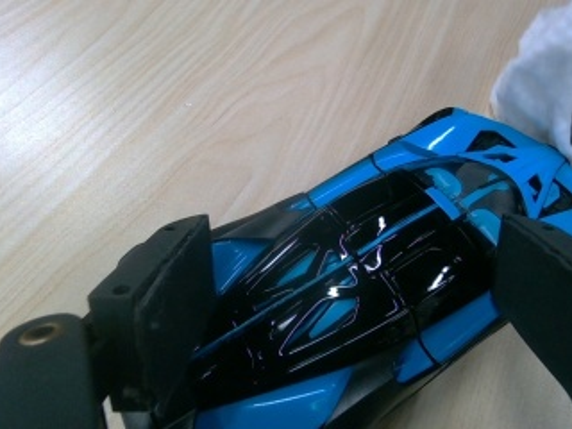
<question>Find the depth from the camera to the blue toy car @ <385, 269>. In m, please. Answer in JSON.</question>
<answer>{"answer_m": 0.097}</answer>
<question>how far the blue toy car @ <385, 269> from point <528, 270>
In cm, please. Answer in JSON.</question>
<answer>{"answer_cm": 3.3}</answer>
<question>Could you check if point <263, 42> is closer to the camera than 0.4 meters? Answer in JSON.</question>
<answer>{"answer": true}</answer>
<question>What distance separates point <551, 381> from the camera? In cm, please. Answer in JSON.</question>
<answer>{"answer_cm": 10.8}</answer>
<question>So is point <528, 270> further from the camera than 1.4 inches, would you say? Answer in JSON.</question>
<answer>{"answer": true}</answer>
